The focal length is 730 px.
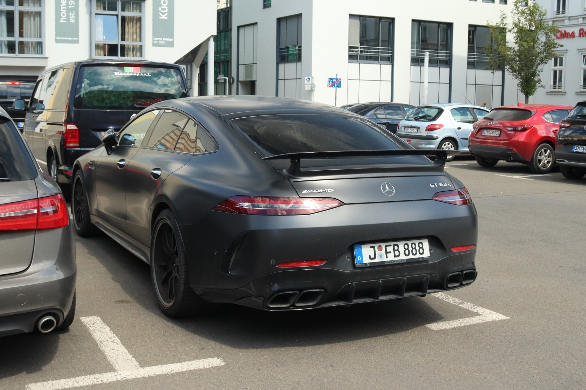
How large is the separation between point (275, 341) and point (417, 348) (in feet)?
2.87

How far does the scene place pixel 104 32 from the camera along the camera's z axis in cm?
3669

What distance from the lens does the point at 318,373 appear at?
13.4 ft

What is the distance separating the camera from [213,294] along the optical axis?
453 centimetres

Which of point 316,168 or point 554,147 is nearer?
point 316,168

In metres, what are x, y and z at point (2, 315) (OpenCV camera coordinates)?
(-1.47, 0.61, 3.67)

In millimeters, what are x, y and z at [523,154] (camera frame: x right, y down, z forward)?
(4854, -854, 15717)

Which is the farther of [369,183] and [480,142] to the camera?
[480,142]

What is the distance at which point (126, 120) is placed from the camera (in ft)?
31.0

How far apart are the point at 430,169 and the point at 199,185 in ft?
4.97

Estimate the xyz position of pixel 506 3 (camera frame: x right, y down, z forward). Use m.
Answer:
(14.80, -13.29, 51.37)

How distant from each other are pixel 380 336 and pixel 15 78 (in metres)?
34.7

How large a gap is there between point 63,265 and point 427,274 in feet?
7.17

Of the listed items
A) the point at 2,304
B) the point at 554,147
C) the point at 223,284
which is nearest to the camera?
the point at 2,304

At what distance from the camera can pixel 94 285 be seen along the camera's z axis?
19.2ft

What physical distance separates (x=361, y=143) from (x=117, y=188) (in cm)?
223

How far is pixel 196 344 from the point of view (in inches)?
178

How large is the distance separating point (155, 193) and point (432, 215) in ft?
6.41

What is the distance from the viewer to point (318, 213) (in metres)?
4.30

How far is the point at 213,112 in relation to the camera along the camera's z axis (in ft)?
17.3

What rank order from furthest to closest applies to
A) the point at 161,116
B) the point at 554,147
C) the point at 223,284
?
the point at 554,147
the point at 161,116
the point at 223,284

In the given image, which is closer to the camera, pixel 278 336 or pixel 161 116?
pixel 278 336

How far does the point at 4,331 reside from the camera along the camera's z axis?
12.1 ft
